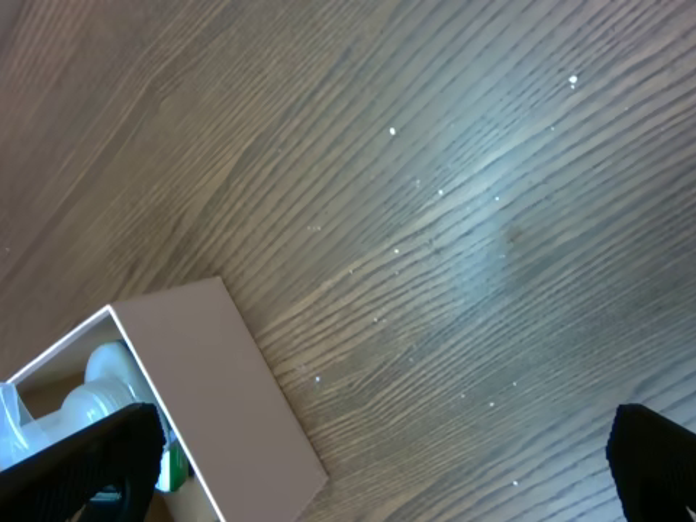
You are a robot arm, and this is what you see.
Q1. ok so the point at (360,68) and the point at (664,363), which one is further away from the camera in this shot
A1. The point at (360,68)

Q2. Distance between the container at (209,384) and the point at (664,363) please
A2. 29.1 centimetres

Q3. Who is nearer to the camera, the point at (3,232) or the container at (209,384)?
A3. The container at (209,384)

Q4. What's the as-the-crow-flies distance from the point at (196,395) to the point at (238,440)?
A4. 4.3 centimetres

